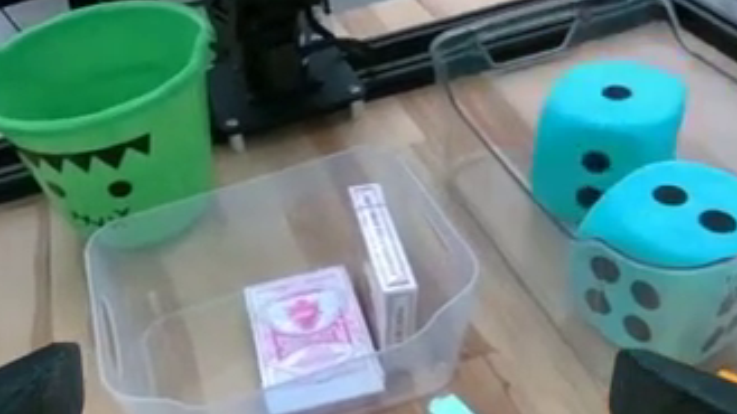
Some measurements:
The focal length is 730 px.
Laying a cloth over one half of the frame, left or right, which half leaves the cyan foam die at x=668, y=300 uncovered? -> Left.
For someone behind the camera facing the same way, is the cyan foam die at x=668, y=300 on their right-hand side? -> Yes.
